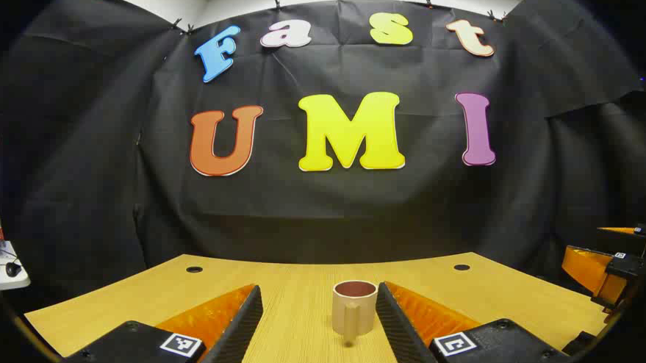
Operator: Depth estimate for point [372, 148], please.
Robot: 736 millimetres.
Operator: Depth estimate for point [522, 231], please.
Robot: 575 millimetres.
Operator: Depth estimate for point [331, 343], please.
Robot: 277 millimetres.
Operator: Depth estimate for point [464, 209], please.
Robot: 692 millimetres.
